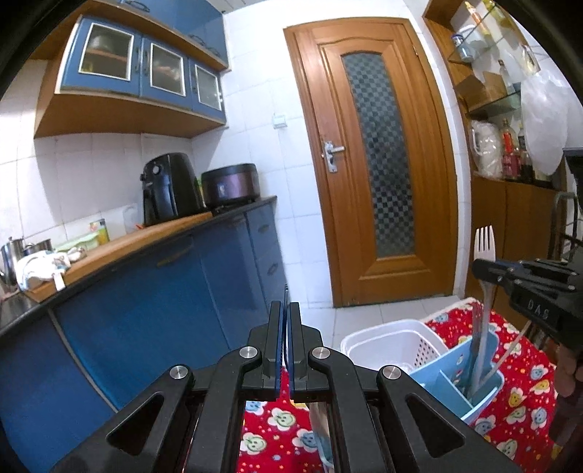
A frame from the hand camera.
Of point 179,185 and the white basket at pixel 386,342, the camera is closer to the white basket at pixel 386,342.
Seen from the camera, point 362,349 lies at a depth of 29 centimetres.
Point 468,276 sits 105 centimetres from the camera.
